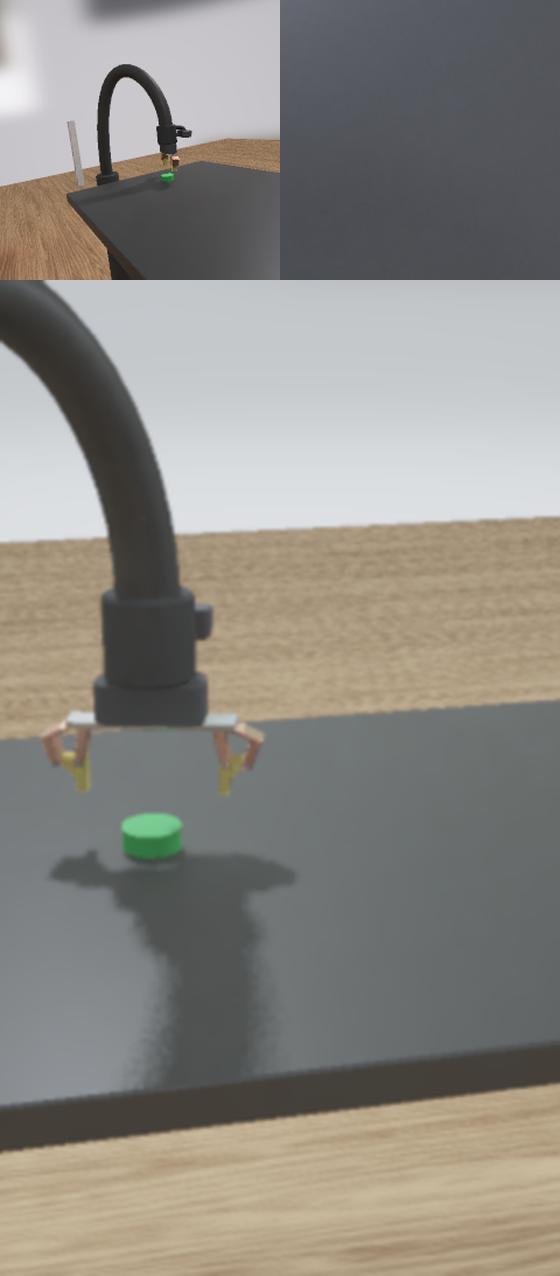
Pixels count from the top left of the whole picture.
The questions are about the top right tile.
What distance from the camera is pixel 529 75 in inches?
5.72

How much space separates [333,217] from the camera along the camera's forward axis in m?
0.137

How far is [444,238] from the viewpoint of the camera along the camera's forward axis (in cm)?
14.2

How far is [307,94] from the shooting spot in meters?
0.135

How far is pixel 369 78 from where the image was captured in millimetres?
138

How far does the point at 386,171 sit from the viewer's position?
0.139 meters
